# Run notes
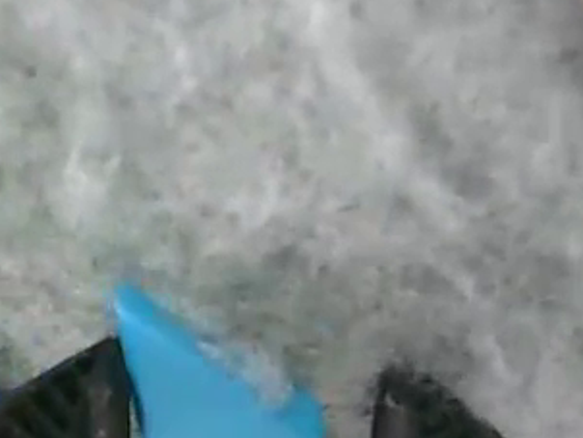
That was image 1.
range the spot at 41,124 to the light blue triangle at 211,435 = 47mm.
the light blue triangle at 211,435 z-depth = 116mm.
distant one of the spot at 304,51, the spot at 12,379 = The spot at 12,379.
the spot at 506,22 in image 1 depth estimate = 94mm.
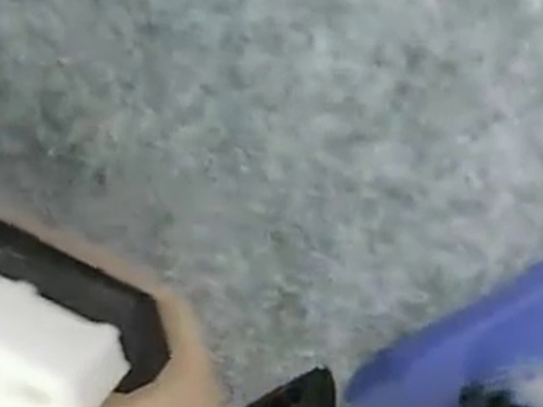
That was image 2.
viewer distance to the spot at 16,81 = 128mm.
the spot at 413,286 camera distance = 119mm.
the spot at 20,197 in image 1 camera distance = 104mm.
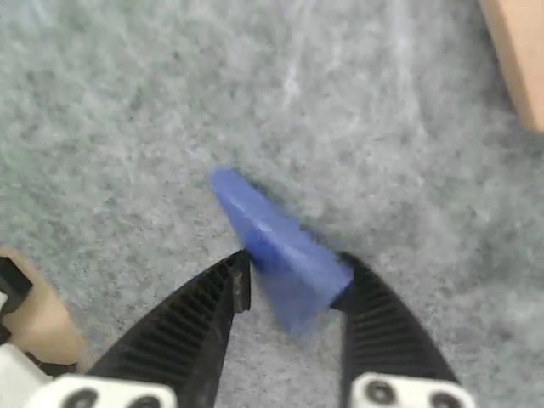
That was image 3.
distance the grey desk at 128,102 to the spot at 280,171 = 45mm.
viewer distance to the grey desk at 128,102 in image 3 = 103mm.
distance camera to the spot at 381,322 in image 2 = 125mm.
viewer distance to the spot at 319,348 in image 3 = 140mm.
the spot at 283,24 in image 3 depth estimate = 94mm.
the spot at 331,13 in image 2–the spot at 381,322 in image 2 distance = 48mm.
